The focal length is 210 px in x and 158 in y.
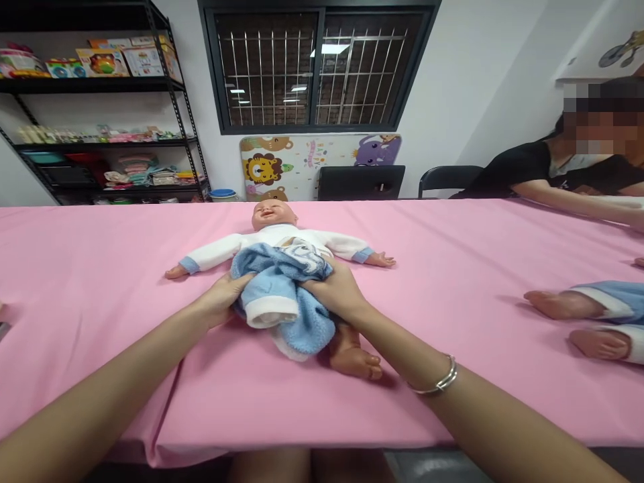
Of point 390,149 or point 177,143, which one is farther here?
point 390,149

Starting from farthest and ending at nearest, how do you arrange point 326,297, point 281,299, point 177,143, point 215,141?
point 215,141
point 177,143
point 326,297
point 281,299

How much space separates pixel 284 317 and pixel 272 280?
57mm

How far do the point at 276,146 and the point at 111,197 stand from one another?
72.08 inches

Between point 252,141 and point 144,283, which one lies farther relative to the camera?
point 252,141

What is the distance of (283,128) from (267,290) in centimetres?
236.8

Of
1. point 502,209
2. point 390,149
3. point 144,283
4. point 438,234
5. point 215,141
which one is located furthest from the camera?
point 390,149

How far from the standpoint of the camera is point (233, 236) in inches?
16.51

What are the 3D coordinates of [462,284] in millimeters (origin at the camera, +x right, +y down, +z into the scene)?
(250, 106, 469)

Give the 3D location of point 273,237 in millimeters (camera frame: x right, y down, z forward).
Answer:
(-101, -11, 432)

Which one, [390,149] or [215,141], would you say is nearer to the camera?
[215,141]

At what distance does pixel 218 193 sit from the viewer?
195.8 centimetres

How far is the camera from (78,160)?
1.456 metres

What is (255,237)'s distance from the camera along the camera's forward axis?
16.78 inches

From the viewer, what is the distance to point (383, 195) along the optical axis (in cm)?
256.9

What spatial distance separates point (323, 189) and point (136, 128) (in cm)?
190.0

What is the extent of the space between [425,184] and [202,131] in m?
1.904

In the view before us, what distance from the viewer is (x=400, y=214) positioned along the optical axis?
758 millimetres

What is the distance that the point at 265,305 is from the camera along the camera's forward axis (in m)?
0.220

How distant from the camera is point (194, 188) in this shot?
1798 millimetres

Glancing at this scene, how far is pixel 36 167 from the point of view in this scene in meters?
1.377

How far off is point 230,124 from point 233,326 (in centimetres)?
225.9

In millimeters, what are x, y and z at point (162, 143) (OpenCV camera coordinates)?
(-1355, -1116, 1576)
